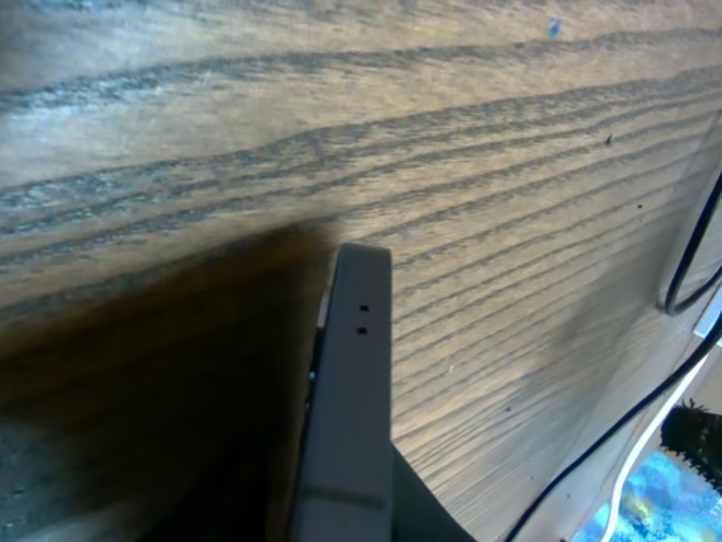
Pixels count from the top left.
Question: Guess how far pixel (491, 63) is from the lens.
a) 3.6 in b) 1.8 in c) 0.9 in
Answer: a) 3.6 in

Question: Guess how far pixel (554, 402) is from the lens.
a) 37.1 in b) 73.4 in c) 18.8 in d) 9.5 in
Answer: d) 9.5 in

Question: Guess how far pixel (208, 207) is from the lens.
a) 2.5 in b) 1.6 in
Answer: a) 2.5 in

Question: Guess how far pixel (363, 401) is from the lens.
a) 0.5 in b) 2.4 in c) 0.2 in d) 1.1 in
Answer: b) 2.4 in

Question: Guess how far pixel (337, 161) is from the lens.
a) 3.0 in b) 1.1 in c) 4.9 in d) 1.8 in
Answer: a) 3.0 in

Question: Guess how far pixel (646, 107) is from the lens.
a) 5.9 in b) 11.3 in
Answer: a) 5.9 in

